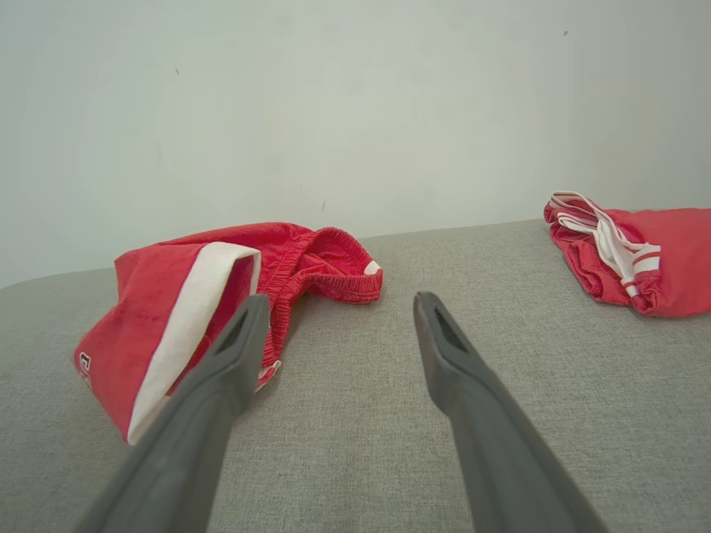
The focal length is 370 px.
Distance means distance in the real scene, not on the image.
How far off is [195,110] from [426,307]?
2.078 feet

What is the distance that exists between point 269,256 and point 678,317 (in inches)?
12.17

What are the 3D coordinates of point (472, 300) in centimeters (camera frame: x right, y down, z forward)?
(9.5, 2.8, 29.5)

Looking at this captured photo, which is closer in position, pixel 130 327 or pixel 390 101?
pixel 130 327

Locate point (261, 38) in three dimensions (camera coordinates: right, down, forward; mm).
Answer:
(-138, -336, 550)

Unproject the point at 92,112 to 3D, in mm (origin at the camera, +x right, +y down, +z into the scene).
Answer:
(-450, -264, 621)

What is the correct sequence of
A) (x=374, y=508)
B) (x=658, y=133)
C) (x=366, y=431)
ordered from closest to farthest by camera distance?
(x=374, y=508)
(x=366, y=431)
(x=658, y=133)

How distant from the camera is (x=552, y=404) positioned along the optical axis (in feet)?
0.659

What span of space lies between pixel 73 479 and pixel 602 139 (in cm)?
73.2

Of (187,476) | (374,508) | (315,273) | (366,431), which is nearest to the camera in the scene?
(187,476)

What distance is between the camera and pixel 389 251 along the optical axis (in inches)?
16.36

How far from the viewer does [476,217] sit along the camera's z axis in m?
0.629

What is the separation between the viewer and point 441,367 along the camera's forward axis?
3.33 inches

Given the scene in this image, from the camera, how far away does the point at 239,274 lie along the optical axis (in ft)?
0.773

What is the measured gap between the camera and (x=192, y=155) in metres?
0.634

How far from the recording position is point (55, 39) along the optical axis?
57.7 cm

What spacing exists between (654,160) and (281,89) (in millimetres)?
590

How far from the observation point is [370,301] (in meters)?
0.311

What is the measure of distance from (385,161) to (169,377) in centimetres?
50.0

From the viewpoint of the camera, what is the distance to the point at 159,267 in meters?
0.216

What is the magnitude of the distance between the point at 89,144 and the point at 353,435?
2.361 ft

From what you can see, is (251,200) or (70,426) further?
(251,200)

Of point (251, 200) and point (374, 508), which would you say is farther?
point (251, 200)
